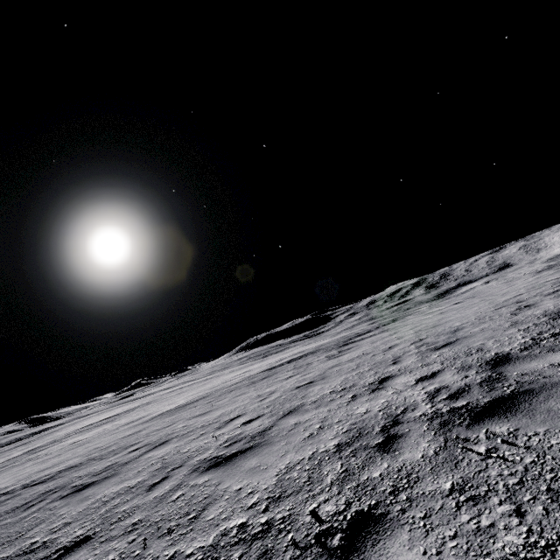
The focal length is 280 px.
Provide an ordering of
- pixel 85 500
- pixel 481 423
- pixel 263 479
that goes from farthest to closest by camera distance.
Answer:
pixel 85 500 > pixel 263 479 > pixel 481 423

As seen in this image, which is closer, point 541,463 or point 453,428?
point 541,463

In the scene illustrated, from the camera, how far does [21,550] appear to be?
4344 millimetres

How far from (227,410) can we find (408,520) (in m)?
7.67

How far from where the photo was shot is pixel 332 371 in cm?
917

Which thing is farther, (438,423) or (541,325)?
(541,325)

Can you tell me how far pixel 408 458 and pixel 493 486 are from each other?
878mm

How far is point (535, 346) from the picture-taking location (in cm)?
488

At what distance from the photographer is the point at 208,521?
3.28 meters

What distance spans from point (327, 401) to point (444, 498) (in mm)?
3845

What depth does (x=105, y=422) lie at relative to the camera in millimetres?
24125

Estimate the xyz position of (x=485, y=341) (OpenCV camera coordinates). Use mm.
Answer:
(4563, 1372, 6227)

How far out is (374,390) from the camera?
5648mm

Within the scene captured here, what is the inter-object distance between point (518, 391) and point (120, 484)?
7106mm

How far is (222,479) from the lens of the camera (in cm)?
419

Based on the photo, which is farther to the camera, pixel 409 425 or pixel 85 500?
pixel 85 500

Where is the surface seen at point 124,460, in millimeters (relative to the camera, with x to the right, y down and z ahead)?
(-4115, 4787, 7418)

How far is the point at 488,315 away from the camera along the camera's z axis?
30.1 ft

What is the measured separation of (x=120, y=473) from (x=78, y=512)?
1.35m

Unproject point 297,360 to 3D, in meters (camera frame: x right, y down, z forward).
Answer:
(1.14, 5.09, 17.81)

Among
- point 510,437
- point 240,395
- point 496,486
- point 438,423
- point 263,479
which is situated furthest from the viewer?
point 240,395

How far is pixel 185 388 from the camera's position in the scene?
3158 centimetres

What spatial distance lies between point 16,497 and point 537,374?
12506mm
